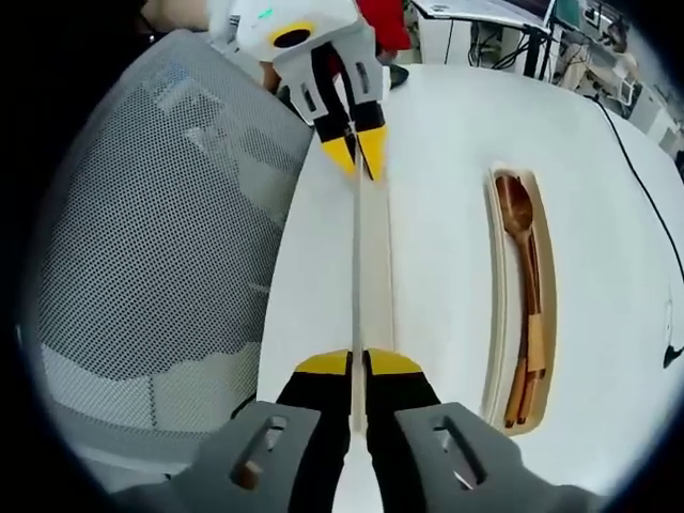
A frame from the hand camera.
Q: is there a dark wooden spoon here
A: yes
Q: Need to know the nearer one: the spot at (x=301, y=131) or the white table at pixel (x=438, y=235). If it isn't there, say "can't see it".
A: the white table at pixel (x=438, y=235)
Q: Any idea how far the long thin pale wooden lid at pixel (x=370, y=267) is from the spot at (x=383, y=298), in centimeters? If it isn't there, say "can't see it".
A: 2.7cm
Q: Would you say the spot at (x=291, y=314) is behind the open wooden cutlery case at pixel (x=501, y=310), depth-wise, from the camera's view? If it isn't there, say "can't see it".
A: yes
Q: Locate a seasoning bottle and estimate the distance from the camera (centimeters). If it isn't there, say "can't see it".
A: can't see it
